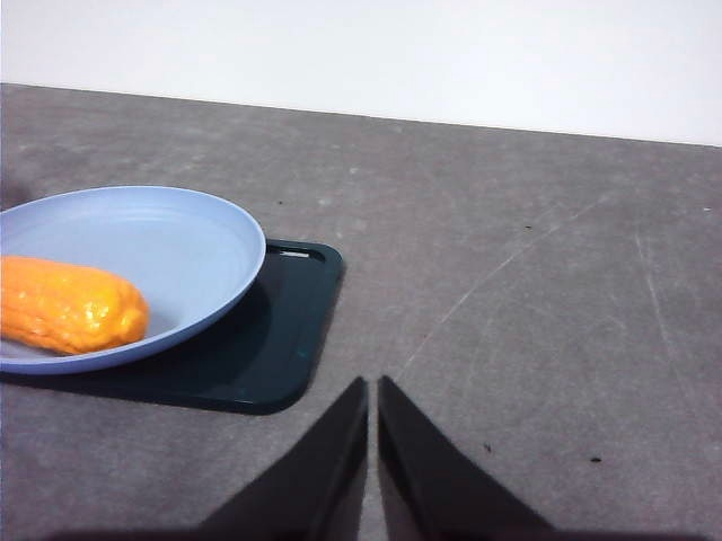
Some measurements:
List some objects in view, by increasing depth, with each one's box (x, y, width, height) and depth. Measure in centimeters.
- orange plastic corn: [0, 256, 149, 98]; 25.5 cm
- black tray: [0, 240, 343, 174]; 29.5 cm
- light blue plate: [0, 186, 265, 188]; 36.6 cm

